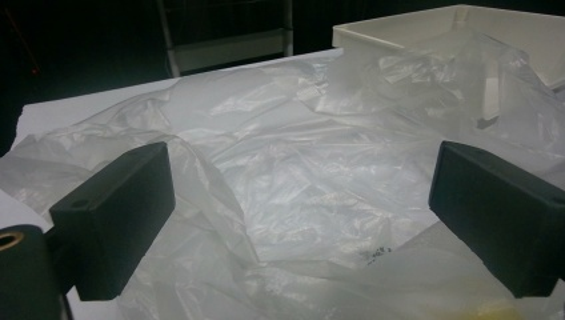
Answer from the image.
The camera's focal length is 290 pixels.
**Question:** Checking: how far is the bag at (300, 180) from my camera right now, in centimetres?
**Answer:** approx. 26.0 centimetres

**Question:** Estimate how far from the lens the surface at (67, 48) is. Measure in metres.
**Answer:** approx. 1.587 metres

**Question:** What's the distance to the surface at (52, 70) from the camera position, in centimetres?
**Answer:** approx. 161.5 centimetres

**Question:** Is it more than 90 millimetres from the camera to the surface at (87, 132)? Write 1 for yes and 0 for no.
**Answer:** 1

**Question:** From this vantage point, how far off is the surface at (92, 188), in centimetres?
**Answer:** approx. 6.5 centimetres

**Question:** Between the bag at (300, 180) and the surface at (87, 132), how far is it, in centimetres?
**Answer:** approx. 16.6 centimetres

